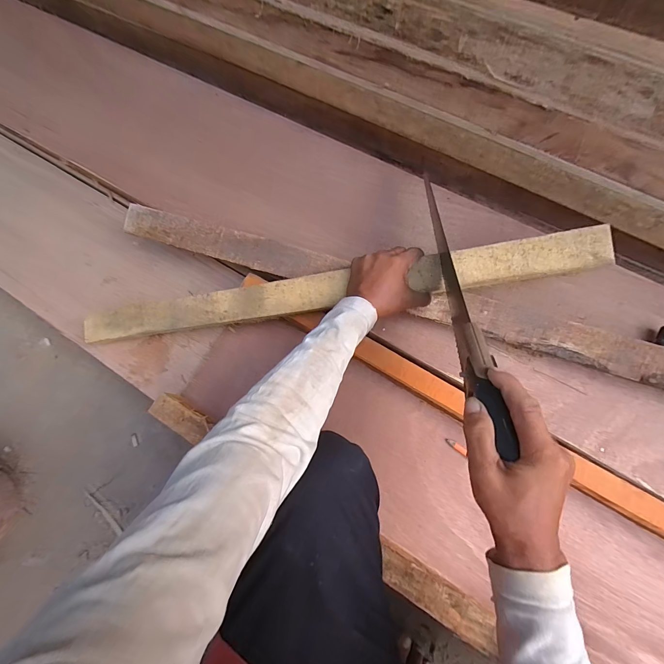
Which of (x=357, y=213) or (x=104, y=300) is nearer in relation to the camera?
(x=357, y=213)

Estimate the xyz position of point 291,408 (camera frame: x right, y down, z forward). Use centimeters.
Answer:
(-4.3, 8.1, 33.7)

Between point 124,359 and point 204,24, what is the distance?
666 mm

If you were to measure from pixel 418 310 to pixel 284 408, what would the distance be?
0.935 feet

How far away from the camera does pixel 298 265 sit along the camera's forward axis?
0.552 m

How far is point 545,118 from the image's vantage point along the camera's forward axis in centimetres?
43.1

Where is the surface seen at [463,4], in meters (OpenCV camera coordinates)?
(0.155, -0.388, 0.375)

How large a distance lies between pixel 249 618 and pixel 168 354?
46.7 centimetres

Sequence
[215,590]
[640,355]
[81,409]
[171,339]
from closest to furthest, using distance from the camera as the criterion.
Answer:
[215,590] < [640,355] < [171,339] < [81,409]

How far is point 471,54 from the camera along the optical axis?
1.355ft

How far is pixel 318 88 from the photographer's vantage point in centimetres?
59.2

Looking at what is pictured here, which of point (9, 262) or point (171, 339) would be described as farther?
point (9, 262)

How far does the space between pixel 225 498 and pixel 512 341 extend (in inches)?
17.63

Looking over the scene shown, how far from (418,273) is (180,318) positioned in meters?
0.415

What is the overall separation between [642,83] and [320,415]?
51.3 centimetres

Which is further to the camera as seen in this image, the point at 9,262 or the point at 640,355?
the point at 9,262

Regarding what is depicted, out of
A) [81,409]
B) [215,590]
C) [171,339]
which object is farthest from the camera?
[81,409]

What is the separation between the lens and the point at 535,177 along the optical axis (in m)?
0.510

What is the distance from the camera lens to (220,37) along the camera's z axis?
62.5 cm

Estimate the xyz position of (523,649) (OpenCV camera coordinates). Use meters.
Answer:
(0.144, 0.239, 0.239)

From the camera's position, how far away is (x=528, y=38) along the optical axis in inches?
14.54

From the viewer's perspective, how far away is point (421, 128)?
0.547 metres

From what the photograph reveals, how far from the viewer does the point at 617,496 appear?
46.6 centimetres
